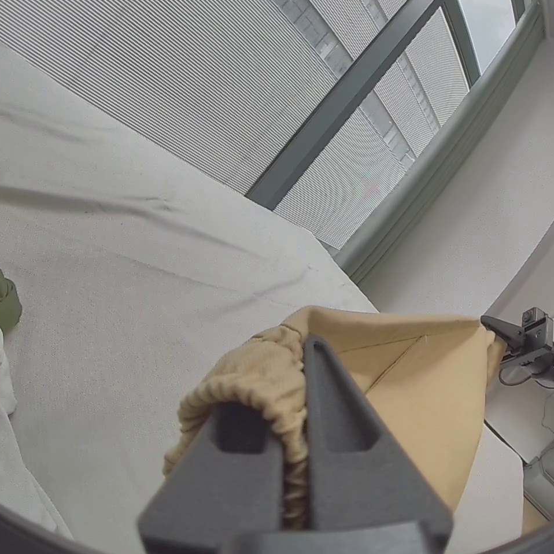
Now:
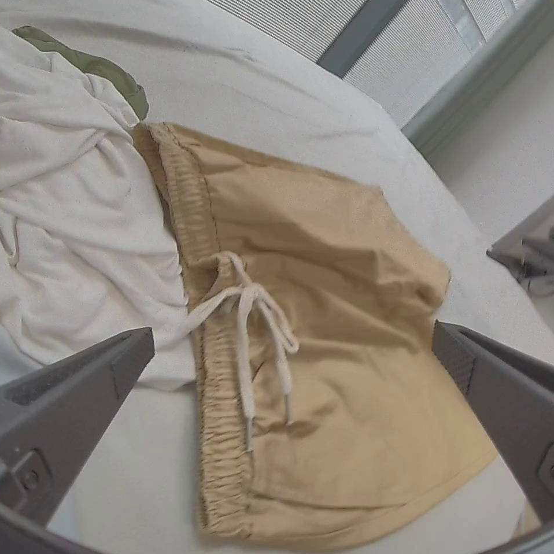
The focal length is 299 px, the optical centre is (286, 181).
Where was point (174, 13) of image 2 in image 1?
[89, 156]
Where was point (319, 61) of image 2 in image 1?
[250, 191]
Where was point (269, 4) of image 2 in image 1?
[200, 137]
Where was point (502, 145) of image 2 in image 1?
[437, 261]
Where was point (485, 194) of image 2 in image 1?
[425, 311]
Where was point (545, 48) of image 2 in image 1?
[469, 163]
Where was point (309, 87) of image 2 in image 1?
[232, 234]
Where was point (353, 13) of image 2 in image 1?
[283, 146]
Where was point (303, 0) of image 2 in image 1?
[235, 134]
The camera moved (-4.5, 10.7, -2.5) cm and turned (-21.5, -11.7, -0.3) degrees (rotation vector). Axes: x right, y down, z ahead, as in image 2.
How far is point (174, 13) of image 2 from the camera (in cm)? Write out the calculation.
In image 1: (89, 156)
Lens distortion: too large to triangulate
Depth by eye ≈ 59.7 cm
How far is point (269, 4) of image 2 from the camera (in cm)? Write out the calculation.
In image 1: (200, 137)
Lens distortion: too large to triangulate
Depth by eye ≈ 114.5 cm
